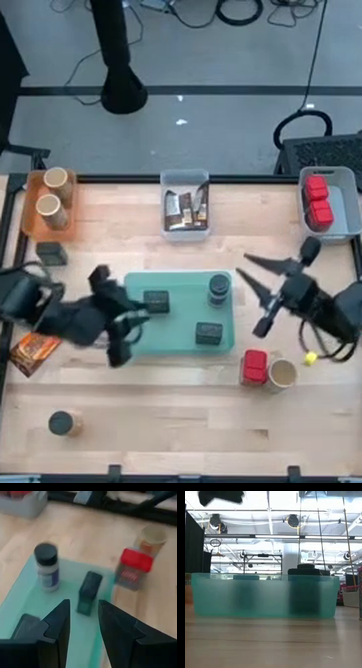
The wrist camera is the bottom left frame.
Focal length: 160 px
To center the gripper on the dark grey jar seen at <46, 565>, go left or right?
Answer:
Left, no doubt.
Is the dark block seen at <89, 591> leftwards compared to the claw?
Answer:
No.
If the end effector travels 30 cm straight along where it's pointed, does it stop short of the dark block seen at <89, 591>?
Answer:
No.
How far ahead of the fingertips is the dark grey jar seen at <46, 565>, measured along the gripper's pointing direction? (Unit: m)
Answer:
0.192 m ahead.
